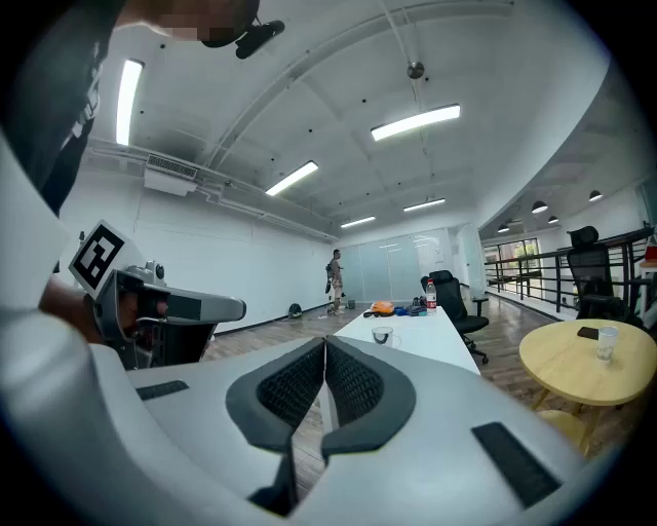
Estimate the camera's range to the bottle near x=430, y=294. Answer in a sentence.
The bottle near x=430, y=294 sits 2.9 ft from the camera.
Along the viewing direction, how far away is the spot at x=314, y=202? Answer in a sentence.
The depth of the spot at x=314, y=202 is 17.1 ft.
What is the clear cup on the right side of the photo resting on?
It is resting on a round, light yellow table.
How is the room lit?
The room is brightly lit by long white lights on the ceiling.
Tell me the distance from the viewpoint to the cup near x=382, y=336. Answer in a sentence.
The camera depth at the cup near x=382, y=336 is 1.6 ft.
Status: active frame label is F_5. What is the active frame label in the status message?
F_5
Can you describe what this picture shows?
A wide fisheye view shows a gripper in front of a white table in a bright office-like room, with black chairs, a round yellow table and a person standing in the background.
